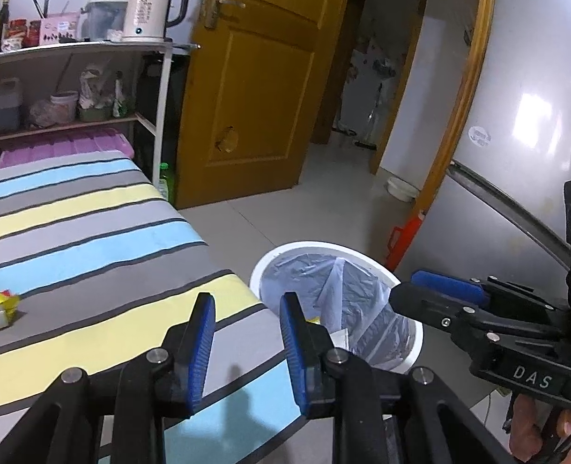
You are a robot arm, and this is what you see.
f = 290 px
Give the depth of the surface at [184, 426] relative to the camera. I need it in mm.
Looks like 147 mm.
how far away is the surface at [90, 104] from the camera in this shot
I need it in mm.
Depth: 855 mm.
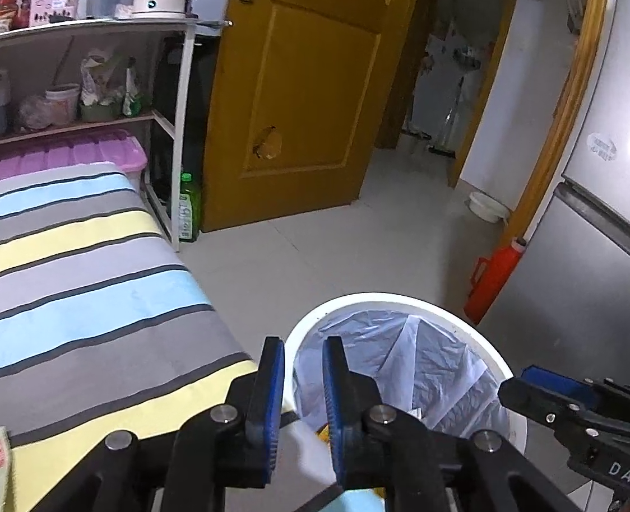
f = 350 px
Give the depth of the surface at [476, 89] relative to the camera. I need it in mm.
Looks like 3120 mm.
how far away is the surface at [448, 153] from the camera in this shot
I need it in mm.
Depth: 3267 mm.
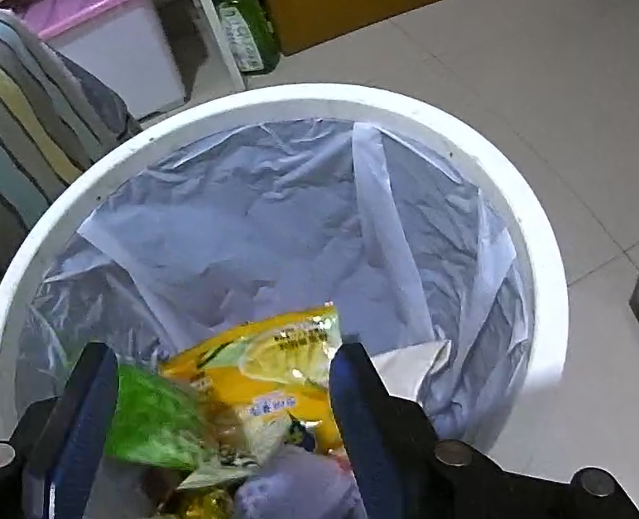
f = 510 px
Give the depth of the surface at [254, 318] relative to the camera. I need it in mm.
Looks like 334 mm.
how far away is the surface at [623, 261] from the camera in this shot
I need it in mm.
Depth: 683 mm.
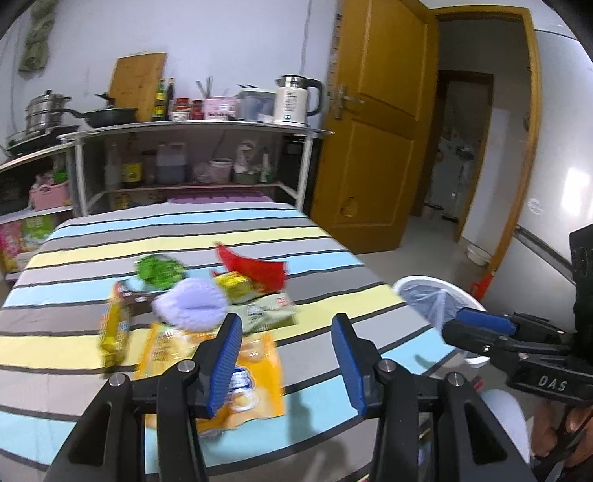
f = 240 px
Give the depth of the surface at [397, 241] relative to the camera. I need it in mm.
Looks like 1726 mm.
how far away is the surface at [436, 118] from the camera in this shot
I need it in mm.
Depth: 2391 mm.
